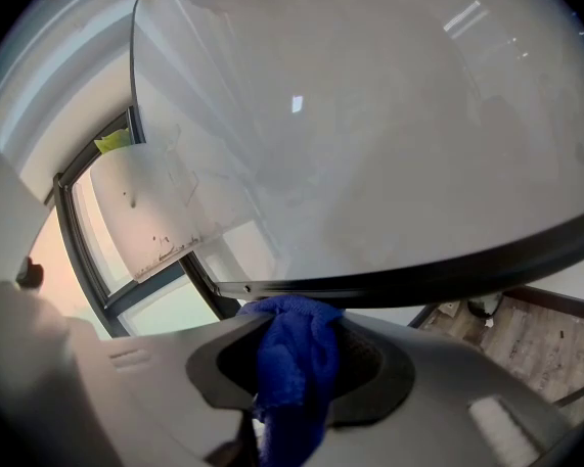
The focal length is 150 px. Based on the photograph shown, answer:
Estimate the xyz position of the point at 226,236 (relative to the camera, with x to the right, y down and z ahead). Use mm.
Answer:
(-51, 2, 116)

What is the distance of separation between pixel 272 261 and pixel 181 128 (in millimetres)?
119

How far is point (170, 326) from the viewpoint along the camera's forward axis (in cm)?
59.2

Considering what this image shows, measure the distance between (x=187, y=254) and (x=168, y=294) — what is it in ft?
2.175

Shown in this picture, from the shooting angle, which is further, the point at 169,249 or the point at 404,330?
the point at 169,249

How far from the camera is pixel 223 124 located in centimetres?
7.0

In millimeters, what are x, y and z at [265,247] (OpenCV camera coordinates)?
(-17, 9, 97)

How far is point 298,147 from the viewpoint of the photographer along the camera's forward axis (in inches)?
2.25

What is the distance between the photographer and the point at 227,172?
8.5cm

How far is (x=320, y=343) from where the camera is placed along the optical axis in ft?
0.257

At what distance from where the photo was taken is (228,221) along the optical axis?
0.105 meters

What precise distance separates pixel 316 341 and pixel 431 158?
4.03 inches

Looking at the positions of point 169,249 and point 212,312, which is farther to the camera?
point 212,312

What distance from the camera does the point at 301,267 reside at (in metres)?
0.088

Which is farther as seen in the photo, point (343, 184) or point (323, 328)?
point (323, 328)

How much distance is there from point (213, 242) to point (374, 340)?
0.458 feet

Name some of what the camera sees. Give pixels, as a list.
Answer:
- blue cloth (293, 391)

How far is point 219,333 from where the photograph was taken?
0.223 feet
